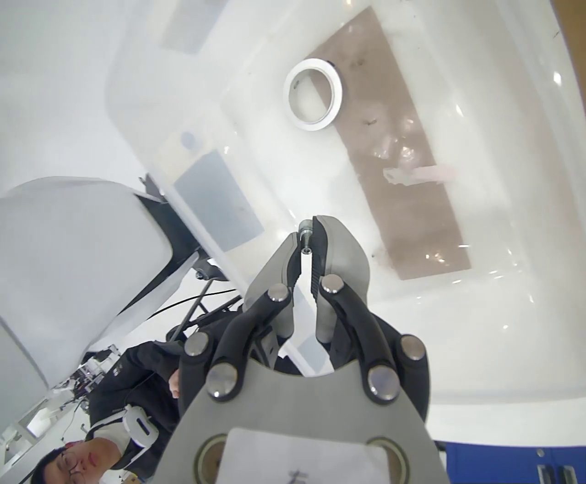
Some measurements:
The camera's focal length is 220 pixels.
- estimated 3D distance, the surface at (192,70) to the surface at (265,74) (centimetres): 8
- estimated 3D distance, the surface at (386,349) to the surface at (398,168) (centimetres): 15
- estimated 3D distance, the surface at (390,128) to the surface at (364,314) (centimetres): 15
